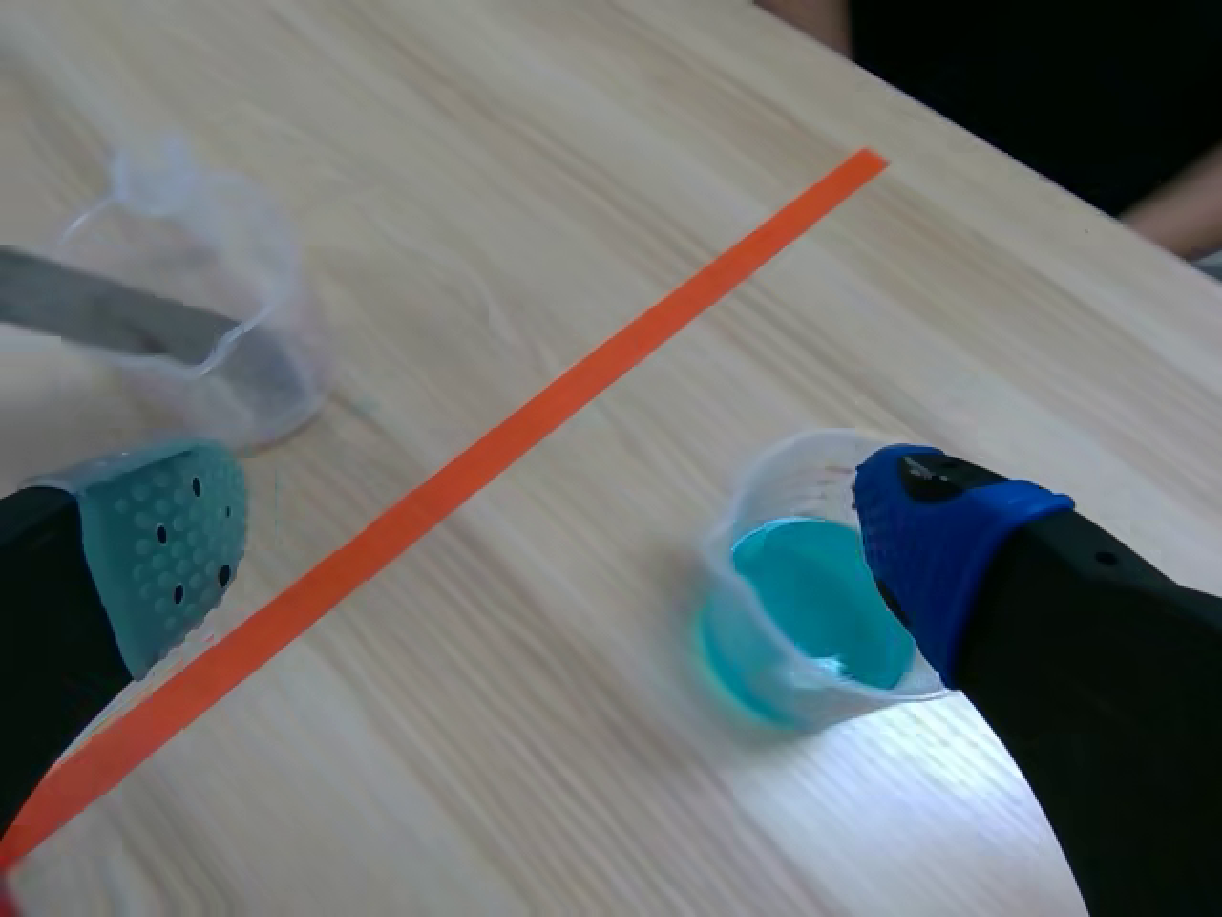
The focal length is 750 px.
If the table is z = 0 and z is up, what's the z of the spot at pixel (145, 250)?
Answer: 5.8 cm
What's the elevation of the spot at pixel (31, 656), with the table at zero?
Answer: 22.7 cm
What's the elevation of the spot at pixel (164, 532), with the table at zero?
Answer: 21.7 cm
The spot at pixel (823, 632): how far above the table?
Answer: 1.9 cm
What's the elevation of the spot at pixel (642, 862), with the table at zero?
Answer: 0.0 cm
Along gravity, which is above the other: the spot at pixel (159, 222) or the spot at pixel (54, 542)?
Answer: the spot at pixel (54, 542)
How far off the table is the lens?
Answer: 30.9 cm
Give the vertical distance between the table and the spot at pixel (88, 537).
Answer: 22.8 cm
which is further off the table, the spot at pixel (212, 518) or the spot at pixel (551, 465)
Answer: the spot at pixel (212, 518)
